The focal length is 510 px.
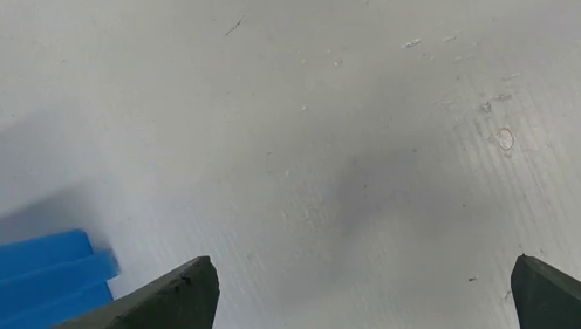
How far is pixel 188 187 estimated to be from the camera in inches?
11.01

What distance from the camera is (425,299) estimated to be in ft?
0.809

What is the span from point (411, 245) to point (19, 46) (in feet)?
0.775

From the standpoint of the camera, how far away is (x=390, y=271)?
0.824ft

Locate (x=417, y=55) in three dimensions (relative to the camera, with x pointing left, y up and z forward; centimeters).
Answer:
(-6.3, 5.3, 24.6)

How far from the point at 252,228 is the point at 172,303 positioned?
152 millimetres

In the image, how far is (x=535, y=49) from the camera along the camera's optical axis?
0.231m

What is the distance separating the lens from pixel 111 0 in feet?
0.946

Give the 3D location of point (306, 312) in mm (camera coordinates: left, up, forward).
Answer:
(-9, -78, 264)

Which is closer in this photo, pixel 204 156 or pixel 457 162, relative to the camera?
pixel 457 162

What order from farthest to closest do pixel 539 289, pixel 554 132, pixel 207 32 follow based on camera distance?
1. pixel 207 32
2. pixel 554 132
3. pixel 539 289

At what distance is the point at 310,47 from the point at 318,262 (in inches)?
4.31

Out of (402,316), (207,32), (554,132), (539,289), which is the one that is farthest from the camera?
(207,32)

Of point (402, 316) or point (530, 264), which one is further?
point (402, 316)

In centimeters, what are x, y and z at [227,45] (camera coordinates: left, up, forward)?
(3.0, 6.0, 27.2)

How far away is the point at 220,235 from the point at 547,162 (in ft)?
0.561

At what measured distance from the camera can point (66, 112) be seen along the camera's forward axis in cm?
29.7

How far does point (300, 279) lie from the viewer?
264mm

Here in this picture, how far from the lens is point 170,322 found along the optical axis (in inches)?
4.63

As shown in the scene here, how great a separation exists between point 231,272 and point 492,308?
0.452 ft

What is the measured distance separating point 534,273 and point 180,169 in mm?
201

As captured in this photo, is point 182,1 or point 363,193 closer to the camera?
point 363,193

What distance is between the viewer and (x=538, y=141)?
23.1 cm
